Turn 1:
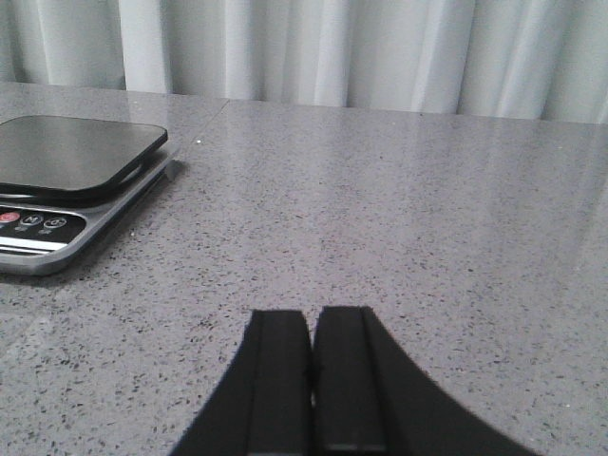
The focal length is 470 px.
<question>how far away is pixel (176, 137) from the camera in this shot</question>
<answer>0.513 m.</answer>
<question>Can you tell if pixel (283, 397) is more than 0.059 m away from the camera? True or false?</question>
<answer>true</answer>
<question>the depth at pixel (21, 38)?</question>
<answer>Roughly 0.702 m.</answer>
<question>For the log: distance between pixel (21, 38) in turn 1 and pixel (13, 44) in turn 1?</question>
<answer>approx 0.014 m</answer>
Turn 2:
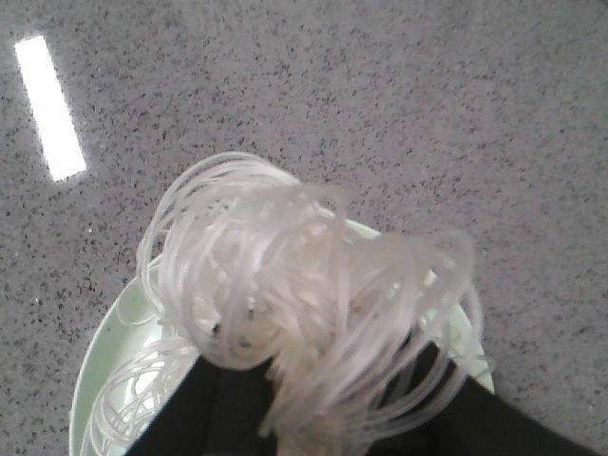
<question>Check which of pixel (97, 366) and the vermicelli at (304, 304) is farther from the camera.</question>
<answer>That's pixel (97, 366).</answer>
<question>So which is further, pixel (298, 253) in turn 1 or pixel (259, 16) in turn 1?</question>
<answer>Probably pixel (259, 16) in turn 1.</answer>
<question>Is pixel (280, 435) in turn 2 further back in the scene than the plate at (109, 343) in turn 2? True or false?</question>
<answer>false</answer>
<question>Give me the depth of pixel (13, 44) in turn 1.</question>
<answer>It's about 0.701 m away.</answer>
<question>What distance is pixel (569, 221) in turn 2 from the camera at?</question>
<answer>Looks like 0.271 m.</answer>
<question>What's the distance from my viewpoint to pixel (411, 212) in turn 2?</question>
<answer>About 0.274 m.</answer>
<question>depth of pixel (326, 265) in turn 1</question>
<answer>Depth: 0.300 m.</answer>
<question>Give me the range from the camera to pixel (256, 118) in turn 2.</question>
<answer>I'd say 0.306 m.</answer>
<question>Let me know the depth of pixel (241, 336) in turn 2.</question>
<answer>About 0.095 m.</answer>
